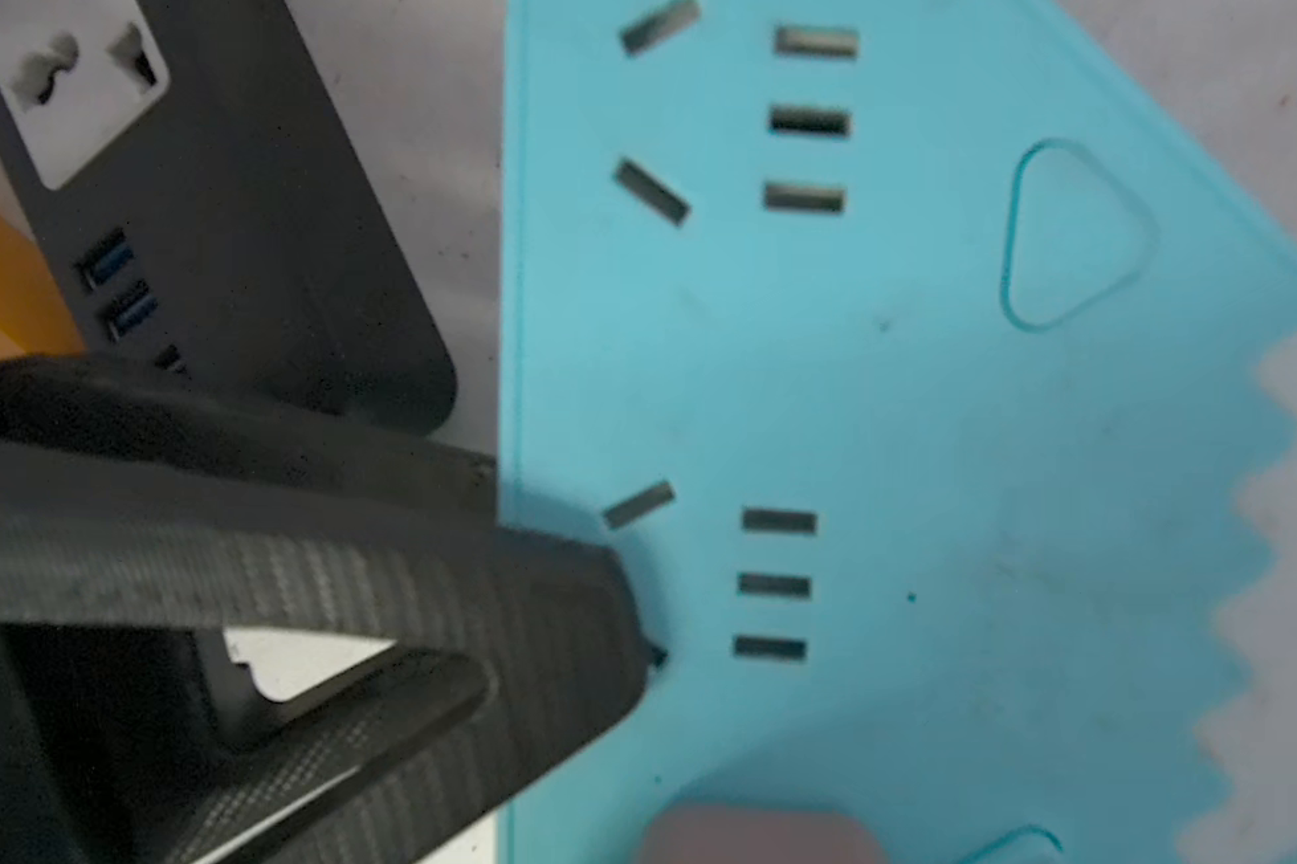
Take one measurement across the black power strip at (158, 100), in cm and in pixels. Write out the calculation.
Real span ≈ 5.7 cm
Edge pixels: (6, 171), (299, 35)
Apparent span = sqrt((299 - 6)^2 + (171 - 35)^2) = 323 px
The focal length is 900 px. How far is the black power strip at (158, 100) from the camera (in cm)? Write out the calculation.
Distance = focal length * real span / apparent span = 900 * 5.7 / 323 = 15.9 cm
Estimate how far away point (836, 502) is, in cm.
9.1
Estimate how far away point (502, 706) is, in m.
0.09
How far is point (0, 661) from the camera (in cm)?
8.4
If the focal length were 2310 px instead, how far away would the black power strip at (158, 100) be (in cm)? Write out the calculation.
Distance = focal length * real span / apparent span = 2310 * 5.7 / 323 = 40.8 cm
